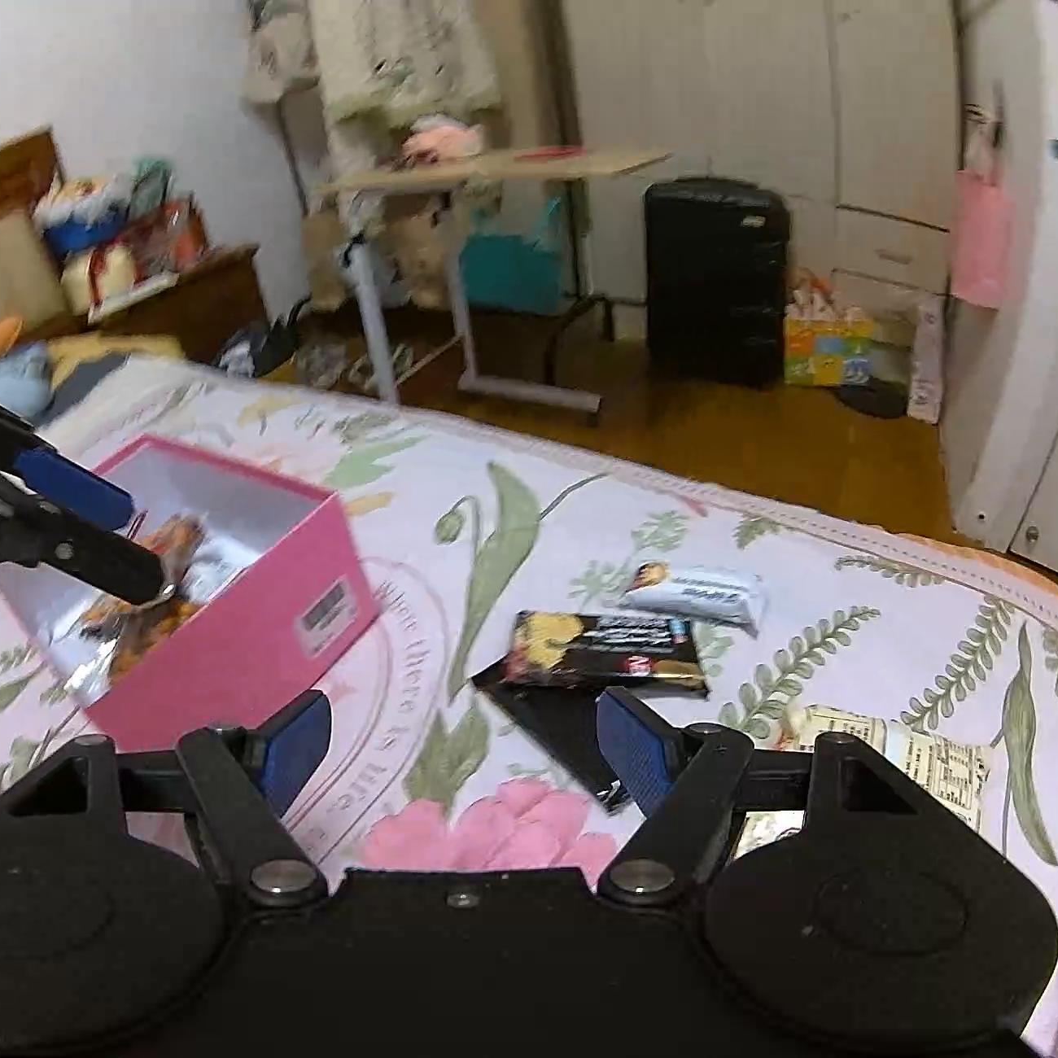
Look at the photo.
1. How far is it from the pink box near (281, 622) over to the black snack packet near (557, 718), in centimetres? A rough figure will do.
18 centimetres.
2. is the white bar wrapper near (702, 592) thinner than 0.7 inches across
No.
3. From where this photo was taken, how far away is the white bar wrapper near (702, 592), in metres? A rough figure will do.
0.38 metres.
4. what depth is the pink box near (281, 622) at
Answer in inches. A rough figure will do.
14 inches.
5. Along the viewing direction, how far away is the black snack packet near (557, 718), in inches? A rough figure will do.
14 inches.
